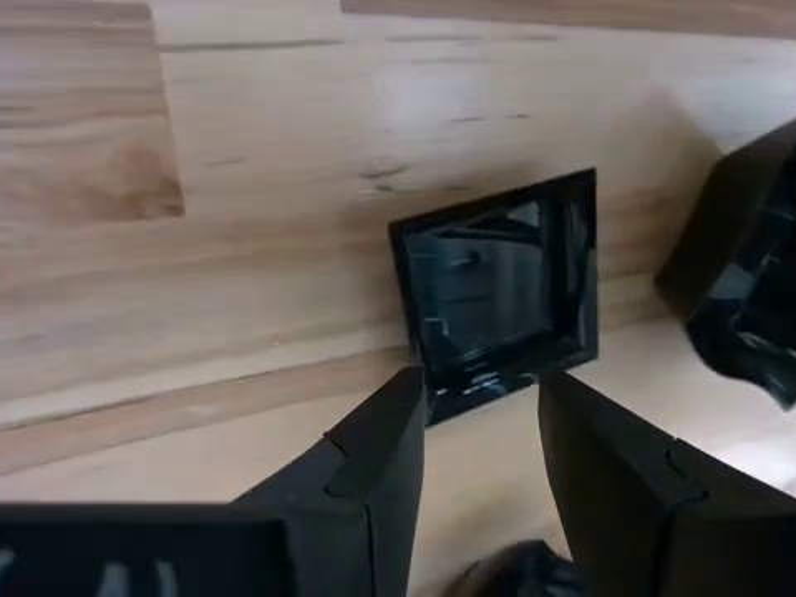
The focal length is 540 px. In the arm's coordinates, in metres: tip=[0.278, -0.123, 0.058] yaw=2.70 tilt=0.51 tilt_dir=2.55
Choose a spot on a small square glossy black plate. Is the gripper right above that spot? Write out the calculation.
Small square glossy black plate: pixel (498, 291)
Going straight down, the gripper lands at: (378, 296)
Error right in the image ≈ 0.030 m
Error up in the image ≈ 0.001 m
Image right, in the arm's axes = (cos(yaw), sin(yaw)) = (cos(2.70), sin(2.70)) = (-0.904, 0.427)
Image up, in the arm's axes = (-sin(yaw), cos(yaw)) = (-0.427, -0.904)
Move = error right × image right + error up × image up = 0.030 × (-0.904, 0.427) + 0.001 × (-0.427, -0.904) = (-0.028, 0.012) m
Goal = tip + move = (0.278, -0.123) + (-0.028, 0.012) = (0.250, -0.111) m
Length of the move = √((-0.028)² + 0.012²) = 0.030 m
Lined up (within 0.02 m)? 0.030 ≥ 0.02, so no
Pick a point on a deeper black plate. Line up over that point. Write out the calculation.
Deeper black plate: pixel (785, 249)
Going straight down, the gripper lands at: (378, 296)
Error right in the image ≈ 0.159 m
Error up in the image ≈ -0.004 m
Image right, in the arm's axes = (cos(yaw), sin(yaw)) = (cos(2.70), sin(2.70)) = (-0.904, 0.427)
Image up, in the arm's axes = (-sin(yaw), cos(yaw)) = (-0.427, -0.904)
Move = error right × image right + error up × image up = 0.159 × (-0.904, 0.427) + (-0.004) × (-0.427, -0.904) = (-0.142, 0.072) m
Goal = tip + move = (0.278, -0.123) + (-0.142, 0.072) = (0.136, -0.051) m
Length of the move = √((-0.142)² + 0.072²) = 0.159 m
Lined up before moving (within 0.02 m)? 0.159 ≥ 0.02, so no
